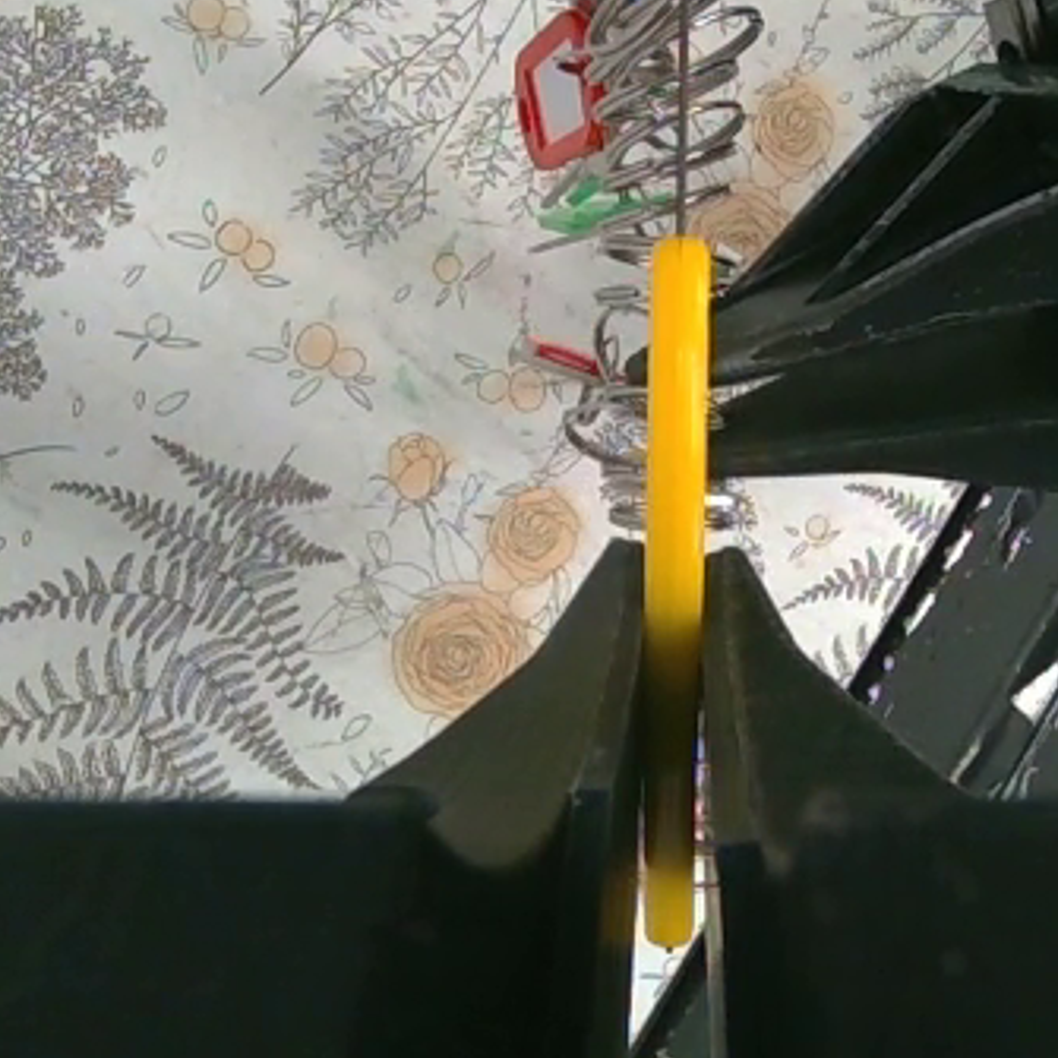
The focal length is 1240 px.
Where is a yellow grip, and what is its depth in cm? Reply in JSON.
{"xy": [677, 544], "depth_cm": 11.8}
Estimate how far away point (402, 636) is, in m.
0.357
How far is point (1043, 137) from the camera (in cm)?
20.1
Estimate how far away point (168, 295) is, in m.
0.333
